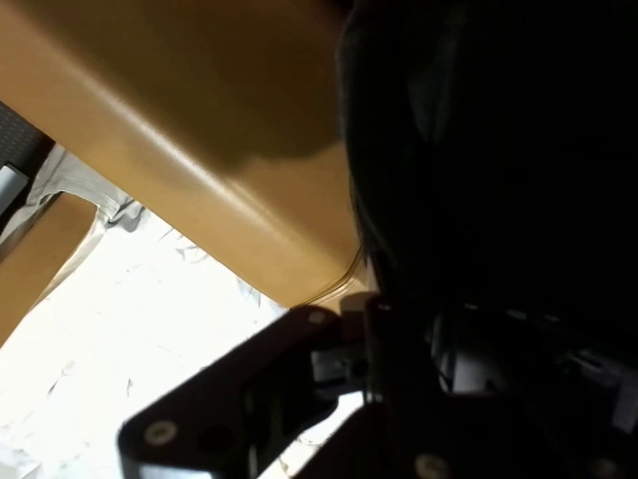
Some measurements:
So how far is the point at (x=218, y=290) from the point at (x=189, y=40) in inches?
20.1
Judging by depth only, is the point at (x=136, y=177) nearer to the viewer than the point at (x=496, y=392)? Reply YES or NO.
NO
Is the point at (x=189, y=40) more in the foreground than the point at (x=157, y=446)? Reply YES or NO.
NO
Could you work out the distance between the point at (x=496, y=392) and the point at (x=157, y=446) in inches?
2.6
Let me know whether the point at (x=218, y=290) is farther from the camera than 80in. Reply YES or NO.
NO
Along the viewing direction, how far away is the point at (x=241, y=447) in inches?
3.4
